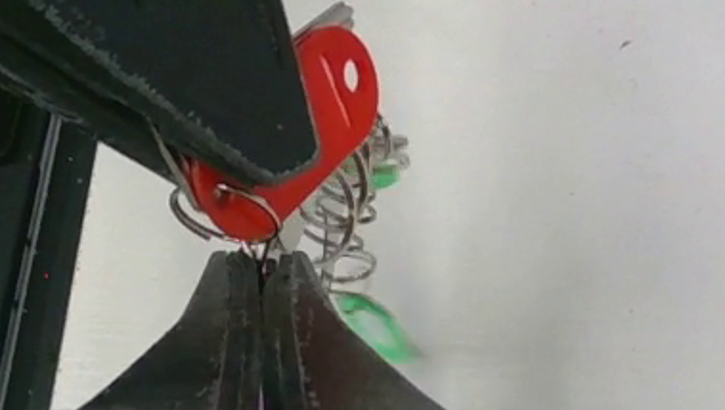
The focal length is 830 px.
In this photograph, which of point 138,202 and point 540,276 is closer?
point 540,276

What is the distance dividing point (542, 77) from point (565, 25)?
3.4 cm

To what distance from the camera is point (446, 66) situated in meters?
0.430

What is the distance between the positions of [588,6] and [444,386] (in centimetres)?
21.2

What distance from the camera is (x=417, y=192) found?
400mm

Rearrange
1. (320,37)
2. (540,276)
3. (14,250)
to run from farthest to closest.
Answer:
(14,250) > (540,276) > (320,37)

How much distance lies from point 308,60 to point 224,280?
0.140 ft

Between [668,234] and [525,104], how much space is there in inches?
3.55

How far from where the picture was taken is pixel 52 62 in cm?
10.6

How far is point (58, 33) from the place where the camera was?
3.87 inches

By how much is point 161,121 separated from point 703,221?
0.324 meters

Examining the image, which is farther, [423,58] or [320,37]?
[423,58]

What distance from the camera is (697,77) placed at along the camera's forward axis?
16.34 inches

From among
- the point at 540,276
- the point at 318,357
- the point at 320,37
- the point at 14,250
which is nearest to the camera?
the point at 318,357

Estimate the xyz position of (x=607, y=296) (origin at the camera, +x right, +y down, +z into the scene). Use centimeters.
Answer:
(10.4, 3.9, 37.2)

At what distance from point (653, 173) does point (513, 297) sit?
3.51 inches

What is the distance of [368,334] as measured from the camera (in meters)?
0.372

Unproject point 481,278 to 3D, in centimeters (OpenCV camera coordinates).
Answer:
(5.2, 3.3, 38.0)

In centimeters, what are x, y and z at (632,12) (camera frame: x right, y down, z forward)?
(13.6, -9.8, 43.4)

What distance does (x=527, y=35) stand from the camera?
434 mm

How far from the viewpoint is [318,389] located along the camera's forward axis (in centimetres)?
8.5

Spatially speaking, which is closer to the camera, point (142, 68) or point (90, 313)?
point (142, 68)

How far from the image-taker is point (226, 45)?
0.119 meters
